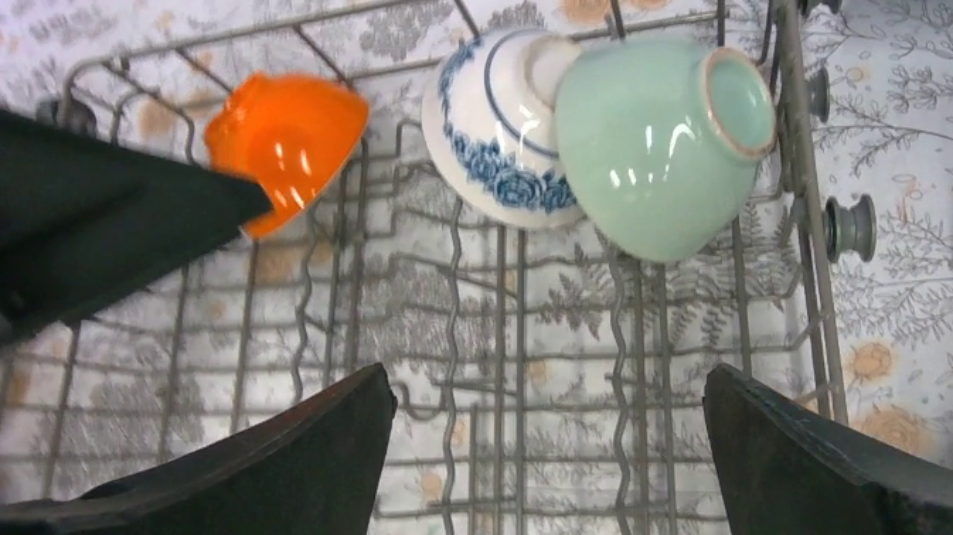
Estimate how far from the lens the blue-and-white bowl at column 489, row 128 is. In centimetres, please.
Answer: approx. 30.2 cm
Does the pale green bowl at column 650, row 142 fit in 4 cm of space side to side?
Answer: no
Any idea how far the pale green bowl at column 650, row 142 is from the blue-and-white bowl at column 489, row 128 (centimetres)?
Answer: approx. 8.2 cm
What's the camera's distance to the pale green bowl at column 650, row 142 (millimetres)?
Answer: approx. 271 mm
